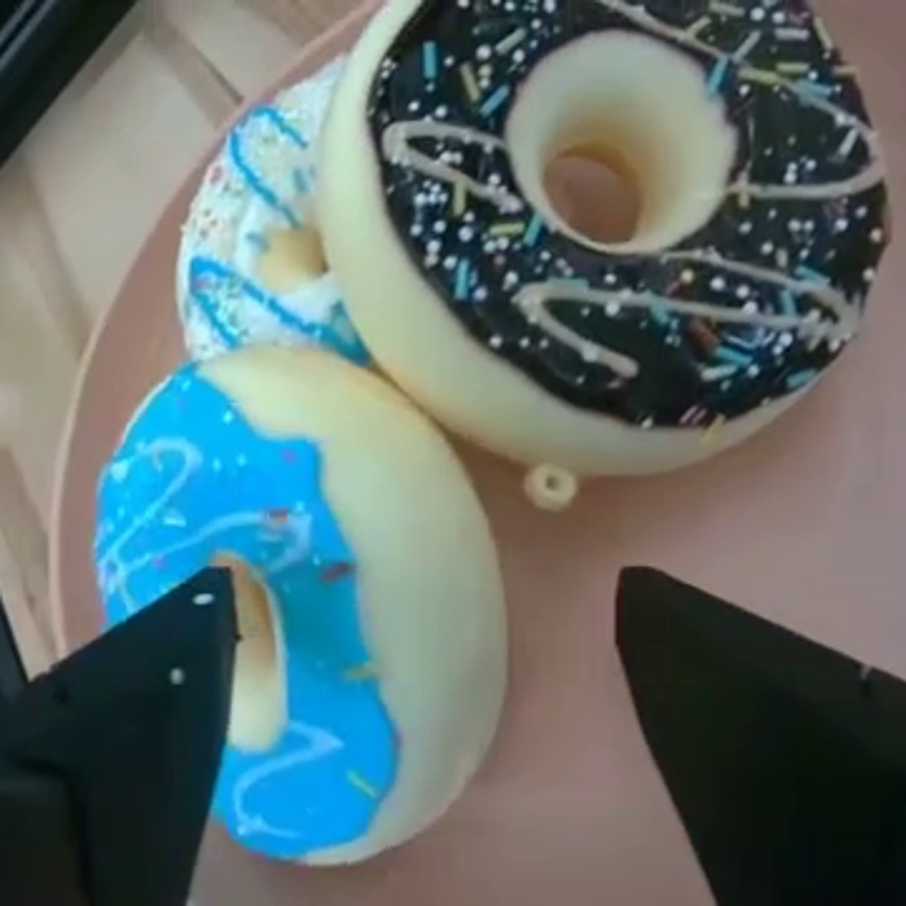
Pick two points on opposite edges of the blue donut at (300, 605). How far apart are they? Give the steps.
Physical span ≈ 7.7 cm
Edge pixels: (177, 370), (440, 814)
Apparent span = √((440 − 177)² + (814 − 370)²) = 516 px
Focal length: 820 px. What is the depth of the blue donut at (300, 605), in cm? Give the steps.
Depth = focal length × physical span / apparent span = 820 × 7.7 / 516 = 12.2 cm
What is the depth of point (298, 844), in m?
0.123
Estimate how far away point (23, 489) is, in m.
0.227
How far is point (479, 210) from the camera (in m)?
0.104
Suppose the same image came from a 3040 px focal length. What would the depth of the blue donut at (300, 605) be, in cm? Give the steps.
Depth = focal length × physical span / apparent span = 3040 × 7.7 / 516 = 45.4 cm
